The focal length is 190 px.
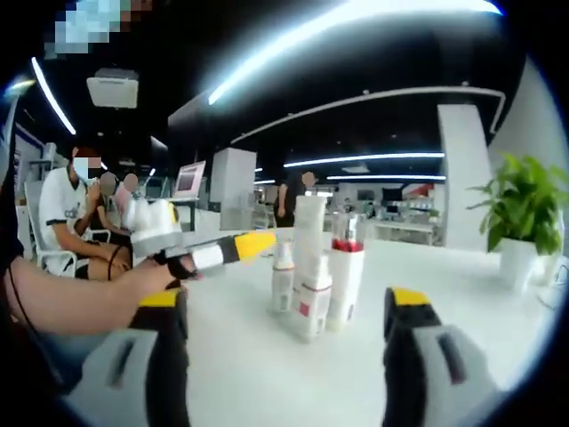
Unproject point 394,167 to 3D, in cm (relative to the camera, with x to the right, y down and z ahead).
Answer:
(309.6, -119.9, 447.6)

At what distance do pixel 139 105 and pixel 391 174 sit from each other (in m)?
6.273

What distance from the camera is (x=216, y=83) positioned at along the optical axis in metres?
2.200

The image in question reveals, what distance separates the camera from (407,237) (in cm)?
253.7

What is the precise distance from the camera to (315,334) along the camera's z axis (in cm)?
19.0

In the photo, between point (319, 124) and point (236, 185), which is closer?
point (319, 124)

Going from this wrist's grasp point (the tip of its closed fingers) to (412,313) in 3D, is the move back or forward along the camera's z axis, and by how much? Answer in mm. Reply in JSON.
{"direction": "back", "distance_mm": 65}

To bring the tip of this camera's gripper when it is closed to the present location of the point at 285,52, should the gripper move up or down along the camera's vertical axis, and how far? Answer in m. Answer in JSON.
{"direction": "up", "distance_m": 2.061}

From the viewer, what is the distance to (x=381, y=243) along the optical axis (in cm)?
101.1

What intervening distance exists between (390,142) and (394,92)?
1.823 meters

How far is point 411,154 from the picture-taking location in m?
3.602

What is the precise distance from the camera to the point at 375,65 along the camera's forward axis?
160.7 centimetres

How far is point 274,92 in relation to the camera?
2.655 metres

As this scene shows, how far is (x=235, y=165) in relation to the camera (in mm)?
5207

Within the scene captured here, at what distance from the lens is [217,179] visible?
17.345 feet

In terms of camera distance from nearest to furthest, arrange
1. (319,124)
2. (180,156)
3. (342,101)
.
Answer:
(180,156) < (342,101) < (319,124)

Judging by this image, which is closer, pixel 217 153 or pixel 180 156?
pixel 180 156

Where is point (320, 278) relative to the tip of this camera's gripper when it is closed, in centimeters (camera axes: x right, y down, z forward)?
(2.8, 1.9, 6.2)

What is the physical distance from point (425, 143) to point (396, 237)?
244.8 cm

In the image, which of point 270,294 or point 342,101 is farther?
point 342,101

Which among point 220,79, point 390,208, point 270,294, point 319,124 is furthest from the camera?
point 390,208

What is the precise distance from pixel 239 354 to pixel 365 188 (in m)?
5.441

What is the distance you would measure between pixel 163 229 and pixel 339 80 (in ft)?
9.406

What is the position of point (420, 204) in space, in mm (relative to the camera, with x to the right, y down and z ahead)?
(3586, -165, 3918)

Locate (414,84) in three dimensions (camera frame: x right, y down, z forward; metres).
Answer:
(1.816, -1.741, 1.653)

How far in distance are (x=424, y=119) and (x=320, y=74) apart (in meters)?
2.079

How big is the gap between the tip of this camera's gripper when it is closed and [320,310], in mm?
90
